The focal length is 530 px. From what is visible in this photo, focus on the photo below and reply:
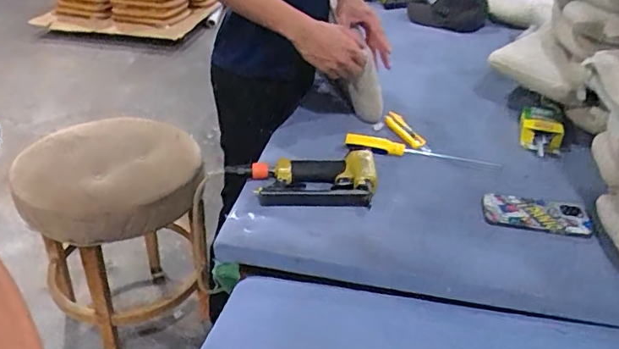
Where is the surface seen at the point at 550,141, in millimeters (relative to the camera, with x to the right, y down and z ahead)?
(461, -62, 1015)

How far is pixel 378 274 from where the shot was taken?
0.766 metres

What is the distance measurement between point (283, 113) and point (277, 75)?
0.086m

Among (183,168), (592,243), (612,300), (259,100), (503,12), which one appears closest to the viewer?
(612,300)

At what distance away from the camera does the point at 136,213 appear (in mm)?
1244

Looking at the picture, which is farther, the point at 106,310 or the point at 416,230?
the point at 106,310

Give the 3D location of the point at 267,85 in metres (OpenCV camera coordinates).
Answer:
(-0.085, -0.181, 1.079)

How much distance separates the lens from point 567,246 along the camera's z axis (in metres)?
0.781

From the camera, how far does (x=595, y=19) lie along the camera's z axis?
0.910m

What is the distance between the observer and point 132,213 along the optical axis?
4.057 ft

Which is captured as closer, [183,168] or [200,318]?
[183,168]

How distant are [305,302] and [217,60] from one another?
598 millimetres

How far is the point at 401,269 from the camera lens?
766mm

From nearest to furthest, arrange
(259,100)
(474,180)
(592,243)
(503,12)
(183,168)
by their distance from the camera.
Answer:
(592,243)
(474,180)
(259,100)
(183,168)
(503,12)

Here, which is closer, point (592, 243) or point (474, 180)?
point (592, 243)

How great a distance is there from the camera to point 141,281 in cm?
183.2

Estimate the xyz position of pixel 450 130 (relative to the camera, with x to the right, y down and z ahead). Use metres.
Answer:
(0.287, -0.089, 1.079)

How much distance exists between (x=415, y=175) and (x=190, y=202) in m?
0.576

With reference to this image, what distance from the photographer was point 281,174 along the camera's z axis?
0.903 metres

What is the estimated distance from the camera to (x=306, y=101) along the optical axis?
1.226 m

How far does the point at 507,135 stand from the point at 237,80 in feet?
1.850

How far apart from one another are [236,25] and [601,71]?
0.658 m

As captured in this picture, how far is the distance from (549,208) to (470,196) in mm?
124
